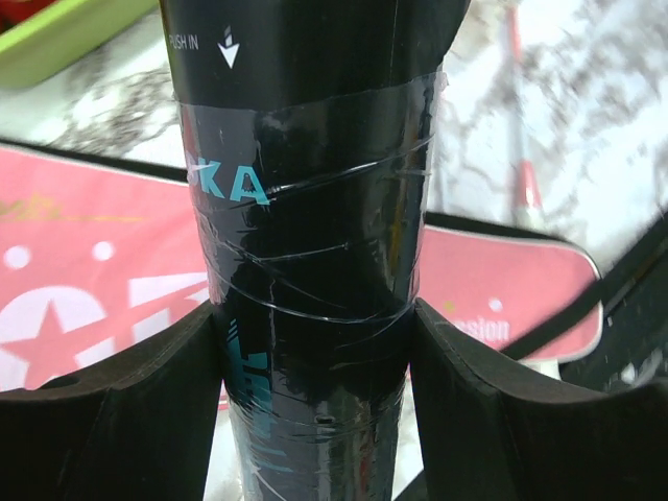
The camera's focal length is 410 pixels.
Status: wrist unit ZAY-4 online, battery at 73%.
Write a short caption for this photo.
A gripper's dark fingers close around a black, clear-wrapped cylinder above a marbled surface.
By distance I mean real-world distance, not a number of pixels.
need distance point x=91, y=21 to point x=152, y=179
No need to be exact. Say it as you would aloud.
twelve centimetres
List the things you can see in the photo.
There is a black wrapped cylindrical object between two dark gripper fingers, a pink panel with white shapes, a thin pale stick-like item with reddish parts, a green-edged red object, and a marbled surface.
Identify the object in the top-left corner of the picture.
It is a partly visible object with a light green rim and a red area inside.
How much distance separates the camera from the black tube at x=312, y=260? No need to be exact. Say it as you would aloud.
nine centimetres
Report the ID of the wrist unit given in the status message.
The wrist unit's ID is ZAY-4.
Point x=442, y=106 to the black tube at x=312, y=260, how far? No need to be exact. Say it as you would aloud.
thirty-five centimetres
